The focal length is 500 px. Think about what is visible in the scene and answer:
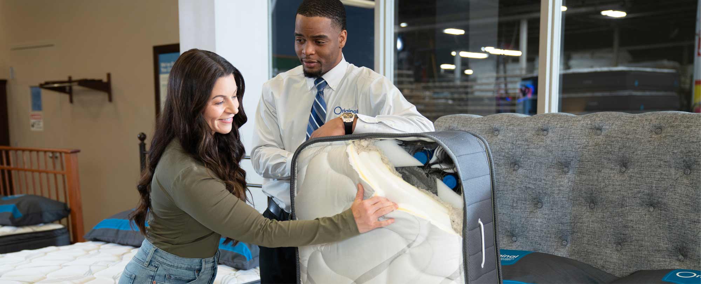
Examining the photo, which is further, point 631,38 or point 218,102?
point 631,38

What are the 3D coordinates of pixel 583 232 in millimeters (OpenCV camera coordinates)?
(771, 300, 1664)

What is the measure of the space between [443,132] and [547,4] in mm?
1616

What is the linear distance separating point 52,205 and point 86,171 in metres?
1.31

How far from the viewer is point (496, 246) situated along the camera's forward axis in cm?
114

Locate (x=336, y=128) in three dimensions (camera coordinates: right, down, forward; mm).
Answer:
(-34, -33, 1219)

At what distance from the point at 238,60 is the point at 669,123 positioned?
2.34 metres

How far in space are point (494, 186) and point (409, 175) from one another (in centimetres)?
19

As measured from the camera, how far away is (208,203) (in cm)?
113

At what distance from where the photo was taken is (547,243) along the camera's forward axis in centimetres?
173

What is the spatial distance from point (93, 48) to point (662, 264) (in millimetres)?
4681

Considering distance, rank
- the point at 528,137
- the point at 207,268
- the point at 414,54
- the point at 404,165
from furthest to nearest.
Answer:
the point at 414,54 > the point at 528,137 > the point at 207,268 > the point at 404,165

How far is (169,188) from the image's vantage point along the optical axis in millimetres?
1181

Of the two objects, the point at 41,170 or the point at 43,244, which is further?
the point at 41,170

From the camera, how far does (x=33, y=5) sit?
5137 millimetres

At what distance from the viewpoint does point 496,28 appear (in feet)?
9.76

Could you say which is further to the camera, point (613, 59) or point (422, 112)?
point (422, 112)

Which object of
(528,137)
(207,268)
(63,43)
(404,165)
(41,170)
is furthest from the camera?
(63,43)

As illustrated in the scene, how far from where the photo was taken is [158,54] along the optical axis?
4074 mm

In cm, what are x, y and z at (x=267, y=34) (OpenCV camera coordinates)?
(-55, -71, 334)

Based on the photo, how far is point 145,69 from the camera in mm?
4211

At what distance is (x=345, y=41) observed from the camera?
1.52 metres

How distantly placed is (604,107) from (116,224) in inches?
113
